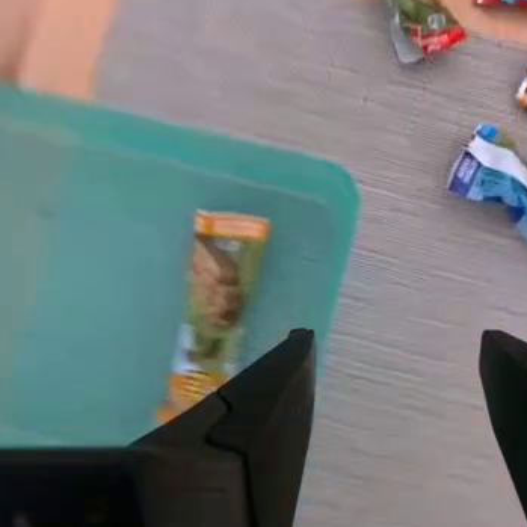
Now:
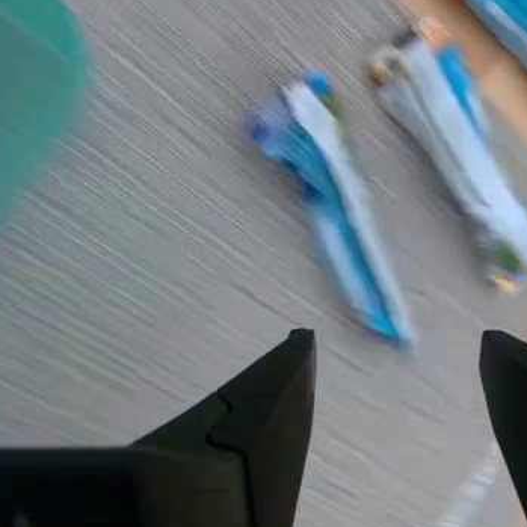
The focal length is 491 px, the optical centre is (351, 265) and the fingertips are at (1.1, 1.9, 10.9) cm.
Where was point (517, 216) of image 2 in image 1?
out of view
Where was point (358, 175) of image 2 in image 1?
out of view
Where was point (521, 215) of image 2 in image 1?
out of view
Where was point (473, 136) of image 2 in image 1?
out of view
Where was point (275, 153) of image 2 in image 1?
[477, 195]
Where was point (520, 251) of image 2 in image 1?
out of view
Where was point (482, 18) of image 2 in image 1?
out of view
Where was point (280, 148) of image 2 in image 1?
[480, 190]
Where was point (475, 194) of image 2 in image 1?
out of view
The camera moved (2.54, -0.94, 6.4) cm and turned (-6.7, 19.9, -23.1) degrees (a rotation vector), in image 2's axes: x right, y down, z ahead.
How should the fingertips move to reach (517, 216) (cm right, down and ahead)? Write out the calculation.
Match in image 1: out of view, so can't triangulate
Depth by eye ~ 23.5 cm
Right of the camera = (x - centre x) * depth / focal length = (517 - 351) * 23.5 / 491 = 7.9 cm
Down from the camera = (y - centre y) * depth / focal length = (216 - 265) * 23.5 / 491 = -2.3 cm
From the fingertips = (right, down, depth) - fingertips = (7.9, -2.3, 23.5) - (1.1, 1.9, 10.9) = (6.8, -4.2, 12.6) cm
Between the fingers? no
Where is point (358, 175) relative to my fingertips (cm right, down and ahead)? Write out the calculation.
Match in image 1: out of view, so can't triangulate
Depth by eye ~ 21.5 cm
Right of the camera = (x - centre x) * depth / focal length = (358 - 351) * 21.5 / 491 = 0.3 cm
Down from the camera = (y - centre y) * depth / focal length = (175 - 265) * 21.5 / 491 = -3.9 cm
From the fingertips = (right, down, depth) - fingertips = (0.3, -3.9, 21.5) - (1.1, 1.9, 10.9) = (-0.8, -5.8, 10.6) cm
Between the fingers? no
